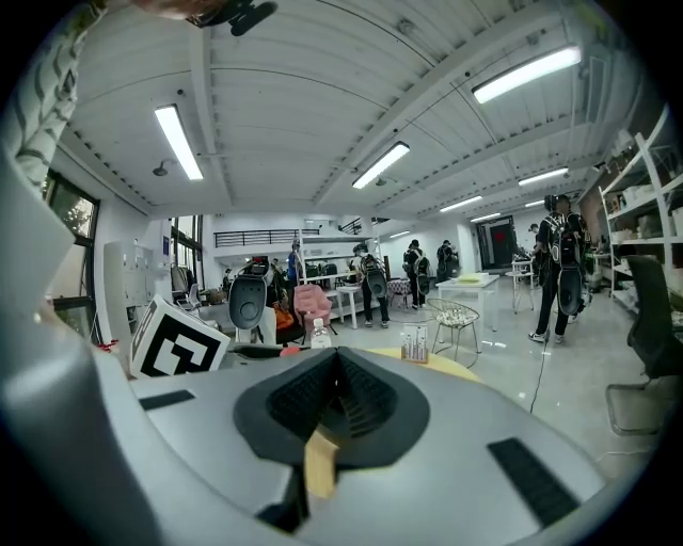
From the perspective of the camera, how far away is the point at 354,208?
411.7 cm

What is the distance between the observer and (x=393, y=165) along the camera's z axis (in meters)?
2.568

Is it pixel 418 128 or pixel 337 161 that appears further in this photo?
pixel 337 161

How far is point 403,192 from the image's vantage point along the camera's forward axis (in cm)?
357.7

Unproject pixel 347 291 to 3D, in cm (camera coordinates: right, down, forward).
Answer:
(11.3, 38.2, 289.8)

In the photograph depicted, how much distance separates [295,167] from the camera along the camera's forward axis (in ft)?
7.847

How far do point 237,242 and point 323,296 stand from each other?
444.0 centimetres

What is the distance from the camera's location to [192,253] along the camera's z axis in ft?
16.768

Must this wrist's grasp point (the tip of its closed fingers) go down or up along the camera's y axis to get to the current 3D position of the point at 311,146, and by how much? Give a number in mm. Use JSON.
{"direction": "up", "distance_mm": 1809}

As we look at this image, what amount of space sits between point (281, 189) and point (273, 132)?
4.827 feet

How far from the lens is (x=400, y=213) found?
4.428 m

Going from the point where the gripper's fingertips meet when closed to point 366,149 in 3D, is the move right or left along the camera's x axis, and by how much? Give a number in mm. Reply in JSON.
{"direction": "right", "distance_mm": 355}

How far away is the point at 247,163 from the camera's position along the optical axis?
6.604 ft

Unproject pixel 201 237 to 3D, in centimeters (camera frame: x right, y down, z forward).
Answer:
(-597.1, -142.2, 558.2)

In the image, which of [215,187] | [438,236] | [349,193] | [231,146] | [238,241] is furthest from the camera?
[238,241]

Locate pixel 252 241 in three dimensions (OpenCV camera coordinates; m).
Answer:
(-3.135, -1.026, 5.268)

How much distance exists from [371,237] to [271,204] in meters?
2.430

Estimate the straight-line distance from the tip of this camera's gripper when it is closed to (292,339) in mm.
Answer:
1797

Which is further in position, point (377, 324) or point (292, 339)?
point (377, 324)

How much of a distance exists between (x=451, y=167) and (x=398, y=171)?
1.069m

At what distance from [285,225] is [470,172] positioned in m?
5.538

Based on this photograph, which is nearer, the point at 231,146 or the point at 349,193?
the point at 231,146

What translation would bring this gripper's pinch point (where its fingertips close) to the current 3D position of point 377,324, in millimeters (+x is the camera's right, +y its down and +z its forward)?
(667, 940, 2734)

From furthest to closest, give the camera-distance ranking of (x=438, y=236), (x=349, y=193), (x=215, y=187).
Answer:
1. (x=438, y=236)
2. (x=349, y=193)
3. (x=215, y=187)

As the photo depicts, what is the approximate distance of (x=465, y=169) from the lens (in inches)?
88.24

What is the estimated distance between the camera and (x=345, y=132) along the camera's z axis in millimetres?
1743

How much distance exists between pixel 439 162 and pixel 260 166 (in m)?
3.131
